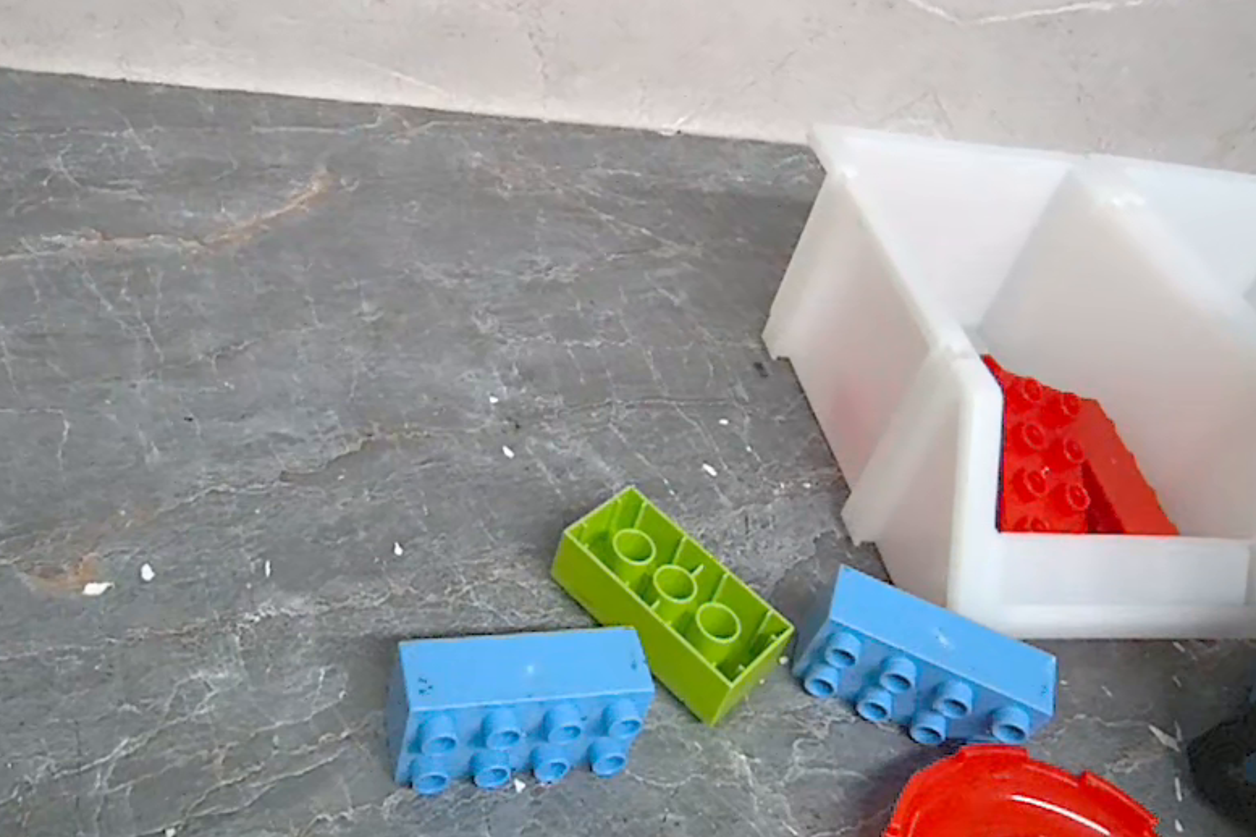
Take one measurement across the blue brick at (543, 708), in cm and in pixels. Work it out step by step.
Actual span ~ 6.7 cm
Endpoints: (389, 719), (651, 701)
Apparent span = sqrt((651 - 389)**2 + (719 - 701)**2) = 263 px
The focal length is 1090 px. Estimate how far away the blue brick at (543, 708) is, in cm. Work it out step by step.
Distance = focal length * actual span / apparent span = 1090 * 6.7 / 263 = 27.8 cm
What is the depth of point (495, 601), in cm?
32.6
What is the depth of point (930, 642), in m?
0.302
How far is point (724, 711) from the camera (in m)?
0.313
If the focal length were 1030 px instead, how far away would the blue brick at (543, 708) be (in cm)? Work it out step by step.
Distance = focal length * actual span / apparent span = 1030 * 6.7 / 263 = 26.2 cm
